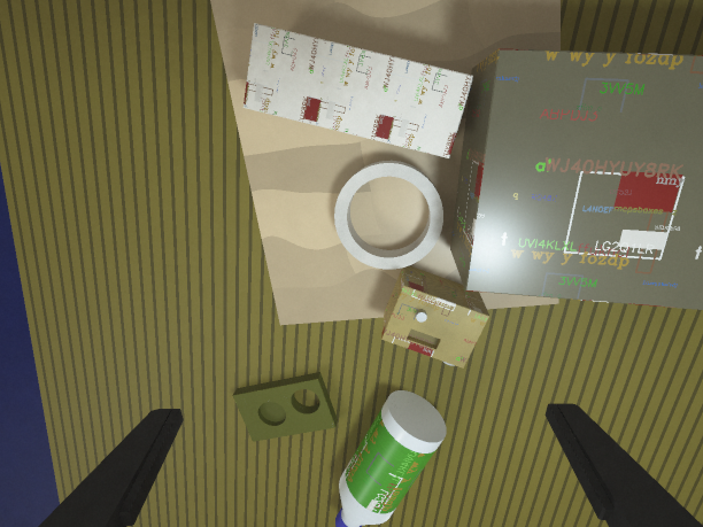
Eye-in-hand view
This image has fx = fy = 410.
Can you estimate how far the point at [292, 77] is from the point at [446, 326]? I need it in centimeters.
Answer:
About 24.0 cm.
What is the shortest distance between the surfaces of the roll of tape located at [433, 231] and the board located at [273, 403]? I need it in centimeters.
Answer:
About 14.9 cm.
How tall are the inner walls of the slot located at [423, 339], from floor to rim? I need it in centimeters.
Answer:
About 0.7 cm.
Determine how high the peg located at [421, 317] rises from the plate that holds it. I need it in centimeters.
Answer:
About 0.7 cm.
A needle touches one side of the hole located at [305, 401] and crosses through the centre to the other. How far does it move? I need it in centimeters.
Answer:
About 3.3 cm.
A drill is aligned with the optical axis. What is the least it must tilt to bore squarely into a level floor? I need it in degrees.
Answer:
About 21°.
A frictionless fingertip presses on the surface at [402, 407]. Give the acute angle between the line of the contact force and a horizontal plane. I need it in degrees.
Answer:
About 0°.
